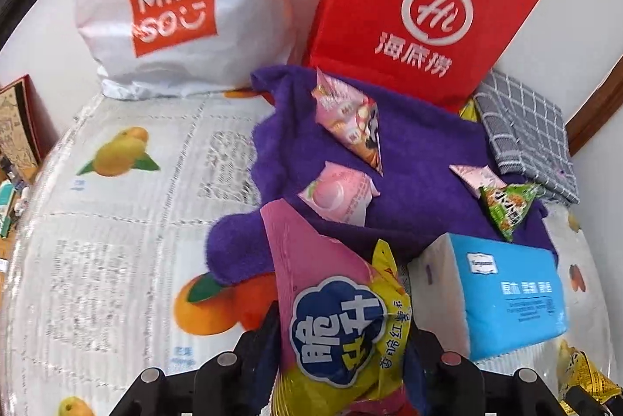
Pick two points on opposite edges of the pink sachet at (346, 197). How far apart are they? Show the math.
Real size ≈ 4.3 cm
Edges: (314, 181), (366, 207)
Apparent size = √((366 − 314)² + (207 − 181)²) = 58 px
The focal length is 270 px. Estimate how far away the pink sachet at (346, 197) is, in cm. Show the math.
Depth = focal length × real size / apparent size = 270 × 4.3 / 58 = 20.0 cm
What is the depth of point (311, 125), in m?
0.25
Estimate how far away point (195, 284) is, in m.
0.16
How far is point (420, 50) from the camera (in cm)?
24.2
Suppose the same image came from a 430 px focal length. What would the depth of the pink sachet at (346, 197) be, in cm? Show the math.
Depth = focal length × real size / apparent size = 430 × 4.3 / 58 = 31.9 cm
